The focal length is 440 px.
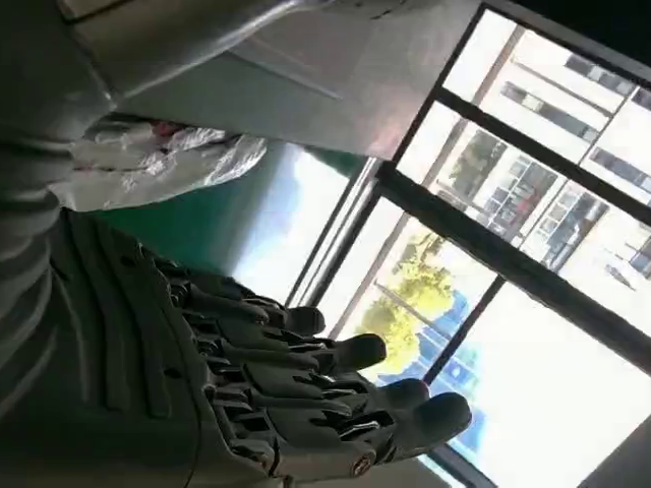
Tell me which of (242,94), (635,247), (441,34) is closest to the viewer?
(242,94)

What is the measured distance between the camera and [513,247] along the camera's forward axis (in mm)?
2365

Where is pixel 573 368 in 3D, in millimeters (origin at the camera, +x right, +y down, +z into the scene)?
(1339, 674, 2255)

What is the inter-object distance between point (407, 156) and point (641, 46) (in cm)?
236.2

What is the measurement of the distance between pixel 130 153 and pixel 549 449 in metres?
2.705

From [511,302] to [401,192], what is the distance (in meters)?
0.896

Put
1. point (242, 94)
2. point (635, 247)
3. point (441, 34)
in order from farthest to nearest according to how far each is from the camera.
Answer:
point (635, 247) → point (441, 34) → point (242, 94)

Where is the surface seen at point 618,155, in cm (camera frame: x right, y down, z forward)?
(151.6, -46.2, 213.9)

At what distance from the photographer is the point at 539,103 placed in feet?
7.505

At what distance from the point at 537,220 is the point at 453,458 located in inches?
58.32

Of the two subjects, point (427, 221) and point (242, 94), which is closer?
point (242, 94)

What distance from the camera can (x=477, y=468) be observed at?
253.4 centimetres

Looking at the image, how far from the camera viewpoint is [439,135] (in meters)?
2.518

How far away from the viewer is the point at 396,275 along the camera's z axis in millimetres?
2684

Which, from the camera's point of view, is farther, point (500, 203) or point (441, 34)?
point (500, 203)

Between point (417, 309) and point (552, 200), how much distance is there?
990 millimetres

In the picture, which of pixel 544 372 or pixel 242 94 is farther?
pixel 544 372

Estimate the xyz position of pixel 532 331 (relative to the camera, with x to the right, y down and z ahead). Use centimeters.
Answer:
(115.0, 48.8, 234.3)

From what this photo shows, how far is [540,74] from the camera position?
7.486 feet

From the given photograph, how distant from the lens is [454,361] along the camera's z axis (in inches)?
100.98

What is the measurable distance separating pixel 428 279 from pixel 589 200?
97.0cm

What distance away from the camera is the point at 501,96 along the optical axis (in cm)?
236.9

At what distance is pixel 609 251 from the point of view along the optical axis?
2.170 meters
